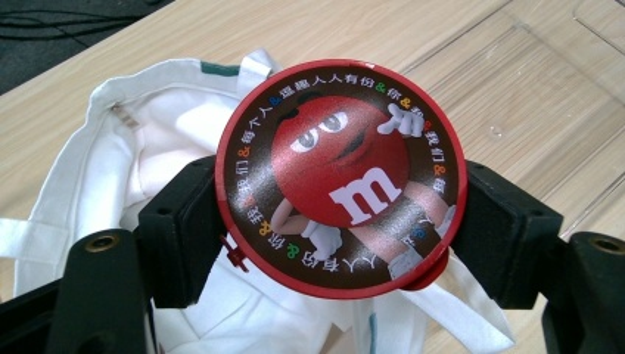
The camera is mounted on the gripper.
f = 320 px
Would you say the open white tote bag at pixel column 149, row 140 is behind the spot at column 187, row 42, depth-wise, from the camera's view? (Y/N)
N
Estimate the camera's range to the spot at column 270, row 211. Roughly is fine.
Roughly 8 cm.
When you look at this picture and think about how far things are from the camera, which would you say is nearer, the spot at column 299, row 158 or the spot at column 320, row 33?
The spot at column 299, row 158, I think.
How far away from the viewer does the spot at column 326, row 303 sit? Roughly is fine.
I'd estimate 24 cm.
